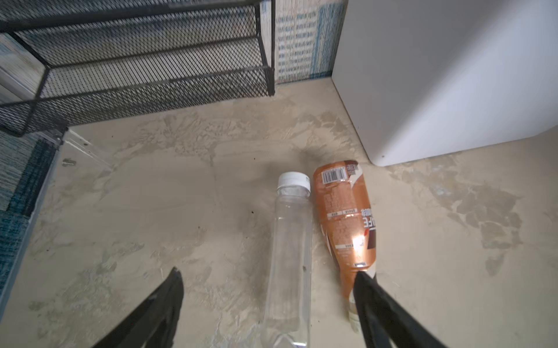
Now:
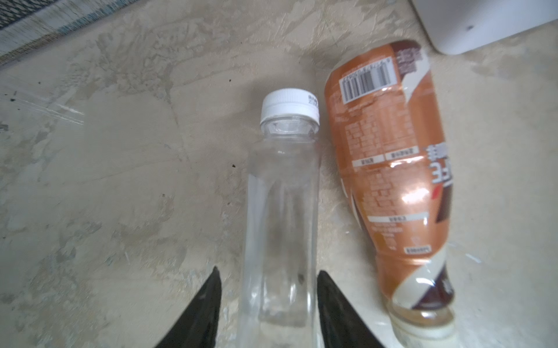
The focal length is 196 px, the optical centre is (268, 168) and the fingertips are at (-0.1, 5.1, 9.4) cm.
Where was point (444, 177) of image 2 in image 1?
[370, 225]
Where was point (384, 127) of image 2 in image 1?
[342, 198]
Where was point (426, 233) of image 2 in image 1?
[363, 255]
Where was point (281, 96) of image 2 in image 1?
[291, 175]
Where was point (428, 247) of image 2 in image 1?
[365, 263]
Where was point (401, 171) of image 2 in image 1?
[349, 220]
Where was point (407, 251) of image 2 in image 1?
[355, 265]
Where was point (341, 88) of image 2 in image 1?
[322, 176]
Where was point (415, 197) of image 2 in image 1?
[356, 233]
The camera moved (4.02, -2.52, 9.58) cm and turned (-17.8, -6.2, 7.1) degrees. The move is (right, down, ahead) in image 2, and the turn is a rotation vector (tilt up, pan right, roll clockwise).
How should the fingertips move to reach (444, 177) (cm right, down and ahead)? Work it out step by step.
Same point in image 1: (370, 225)
Lens distortion: small
Without the rotation = (370, 225) rotated by (17.8, 6.2, -7.1) degrees = (398, 150)
Parallax in x = 398 - 444 = -46 px
Pixels from centre = 398 - 268 = 130 px
Depth = (focal length * move right - pixels from centre * move ahead) / parallax = (196 * 4.02 - 130 * 9.58) / (-46) = (787.92 - 1245.4) / (-46) = -457.48 / (-46) = 9.9 cm
Right of the camera = (x - centre x) * depth / focal length = (444 - 268) * 9.9 / 196 = 8.9 cm
Down from the camera = (y - centre y) * depth / focal length = (177 - 168) * 9.9 / 196 = 0.5 cm
From the fingertips = (right, down, depth) - fingertips = (8.9, 0.5, 9.9) - (-0.1, 5.1, 9.4) = (9.0, -4.6, 0.5) cm
Between the fingers? no
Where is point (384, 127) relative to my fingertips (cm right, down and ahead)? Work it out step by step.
Same point in image 1: (342, 198)
Lens distortion: small
Without the rotation = (342, 198) rotated by (17.8, 6.2, -7.1) degrees = (368, 125)
Parallax in x = 368 - 384 = -16 px
Pixels from centre = 368 - 268 = 100 px
Depth = (focal length * move right - pixels from centre * move ahead) / parallax = (196 * 4.02 - 100 * 9.58) / (-16) = (787.92 - 958) / (-16) = -170.08 / (-16) = 10.6 cm
Right of the camera ~ 6.4 cm
Down from the camera ~ -2.1 cm
From the fingertips = (right, down, depth) - fingertips = (6.4, -2.1, 10.6) - (-0.1, 5.1, 9.4) = (6.5, -7.2, 1.2) cm
Between the fingers? no
